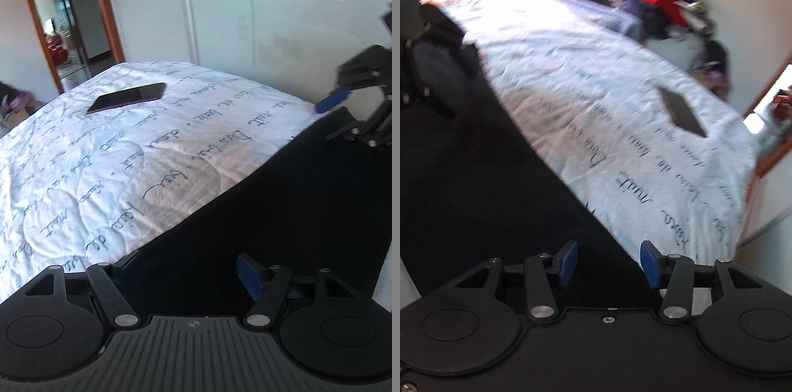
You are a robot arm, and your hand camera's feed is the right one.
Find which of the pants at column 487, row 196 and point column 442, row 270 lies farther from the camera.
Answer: The pants at column 487, row 196.
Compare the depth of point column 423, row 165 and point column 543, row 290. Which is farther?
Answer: Point column 423, row 165.
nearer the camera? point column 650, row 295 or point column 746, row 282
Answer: Point column 746, row 282.
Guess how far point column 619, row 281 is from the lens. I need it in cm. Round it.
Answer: 16 cm.
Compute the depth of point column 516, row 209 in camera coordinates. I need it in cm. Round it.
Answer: 18 cm.
